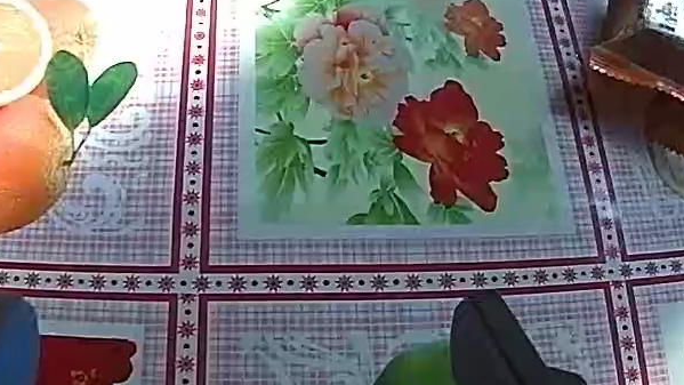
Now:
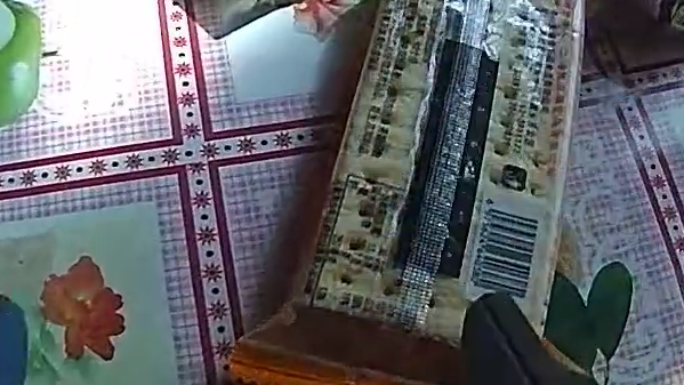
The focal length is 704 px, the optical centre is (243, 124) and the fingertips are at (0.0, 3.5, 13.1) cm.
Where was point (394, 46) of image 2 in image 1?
out of view
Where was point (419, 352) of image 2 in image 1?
out of view
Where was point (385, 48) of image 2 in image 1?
out of view
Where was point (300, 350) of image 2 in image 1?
[632, 60]
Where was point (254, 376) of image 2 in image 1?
[606, 71]
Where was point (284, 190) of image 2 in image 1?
out of view
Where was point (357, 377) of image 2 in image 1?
[665, 82]
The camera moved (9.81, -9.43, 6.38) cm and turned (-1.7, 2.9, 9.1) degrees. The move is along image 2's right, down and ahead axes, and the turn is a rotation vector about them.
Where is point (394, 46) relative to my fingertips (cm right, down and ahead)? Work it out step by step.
In image 1: out of view, so can't triangulate
Estimated depth ≈ 16.9 cm
Right of the camera = (x − centre x) × depth / focal length = (394 − 243) × 16.9 / 704 = 3.6 cm
Down from the camera = (y − centre y) × depth / focal length = (46 − 124) × 16.9 / 704 = -1.9 cm
From the fingertips = (right, down, depth) − fingertips = (3.6, -1.9, 16.9) − (0.0, 3.5, 13.1) = (3.6, -5.4, 3.8) cm
Between the fingers? no
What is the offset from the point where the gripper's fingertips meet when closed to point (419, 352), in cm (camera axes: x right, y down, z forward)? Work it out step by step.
In image 1: out of view, so can't triangulate
Estimated depth ≈ 13.9 cm
Right of the camera ≈ 3.7 cm
Down from the camera ≈ 4.8 cm
From the fingertips = (right, down, depth) − fingertips = (3.7, 4.8, 13.9) − (0.0, 3.5, 13.1) = (3.7, 1.3, 0.8) cm
Between the fingers? maybe
